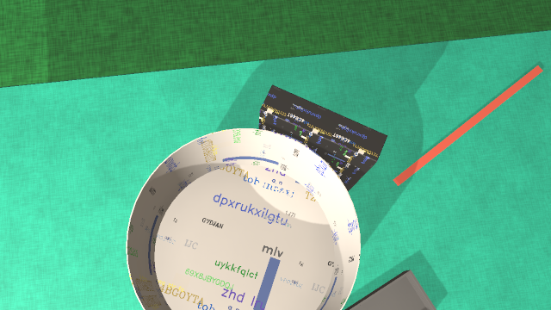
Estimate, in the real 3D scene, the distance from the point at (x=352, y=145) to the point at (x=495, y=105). 325 millimeters.
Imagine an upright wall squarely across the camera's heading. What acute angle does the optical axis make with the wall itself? 15 degrees.
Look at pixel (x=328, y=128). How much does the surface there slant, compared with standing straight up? 90 degrees.
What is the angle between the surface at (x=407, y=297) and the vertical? 90 degrees.
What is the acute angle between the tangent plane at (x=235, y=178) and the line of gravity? 90 degrees.
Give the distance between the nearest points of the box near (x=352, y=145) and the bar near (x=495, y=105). 56 millimeters.
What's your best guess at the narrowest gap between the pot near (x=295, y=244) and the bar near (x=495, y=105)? 108 millimeters.
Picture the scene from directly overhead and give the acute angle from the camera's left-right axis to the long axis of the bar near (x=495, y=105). 38 degrees.
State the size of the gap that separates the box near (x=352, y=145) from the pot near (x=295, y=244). 7 millimeters.
